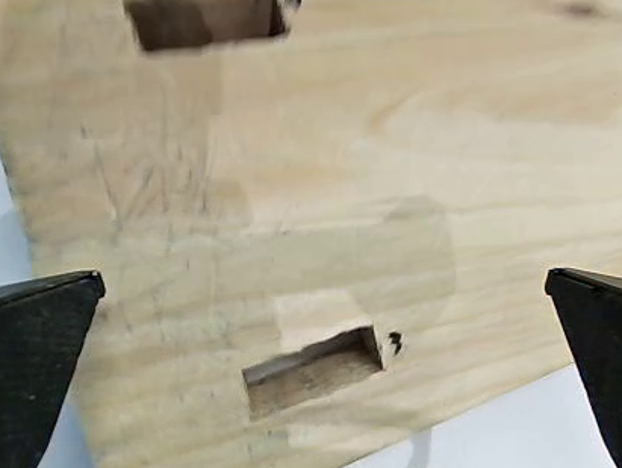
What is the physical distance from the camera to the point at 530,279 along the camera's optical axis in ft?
0.436

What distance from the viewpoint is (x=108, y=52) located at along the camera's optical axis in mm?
113

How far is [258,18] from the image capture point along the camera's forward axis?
0.133 meters

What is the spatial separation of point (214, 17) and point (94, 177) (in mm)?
56

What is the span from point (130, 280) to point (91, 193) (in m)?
0.022

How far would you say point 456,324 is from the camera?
0.411 feet

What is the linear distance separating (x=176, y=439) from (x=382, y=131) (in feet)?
0.309

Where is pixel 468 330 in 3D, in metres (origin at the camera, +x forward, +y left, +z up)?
(0.126, -0.044, -0.027)

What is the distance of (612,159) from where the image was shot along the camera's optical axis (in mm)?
145

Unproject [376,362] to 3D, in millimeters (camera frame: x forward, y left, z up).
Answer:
(122, -18, -35)

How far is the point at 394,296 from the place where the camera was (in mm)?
122

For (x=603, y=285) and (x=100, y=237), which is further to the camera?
(x=100, y=237)

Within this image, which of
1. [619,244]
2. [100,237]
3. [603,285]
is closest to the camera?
[603,285]

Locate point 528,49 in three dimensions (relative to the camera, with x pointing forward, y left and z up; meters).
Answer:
(0.143, -0.066, 0.056)

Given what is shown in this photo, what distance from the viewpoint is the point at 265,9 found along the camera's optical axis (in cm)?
13.1

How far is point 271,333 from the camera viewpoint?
0.113 meters

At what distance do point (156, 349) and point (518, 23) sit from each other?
0.457ft

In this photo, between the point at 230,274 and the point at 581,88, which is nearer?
the point at 230,274

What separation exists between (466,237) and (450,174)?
0.018 m

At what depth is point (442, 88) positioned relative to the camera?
13.4 cm

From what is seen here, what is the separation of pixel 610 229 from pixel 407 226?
0.222 ft

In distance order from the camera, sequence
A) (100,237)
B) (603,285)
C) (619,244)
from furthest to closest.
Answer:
(619,244), (100,237), (603,285)

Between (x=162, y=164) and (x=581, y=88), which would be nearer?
(x=162, y=164)
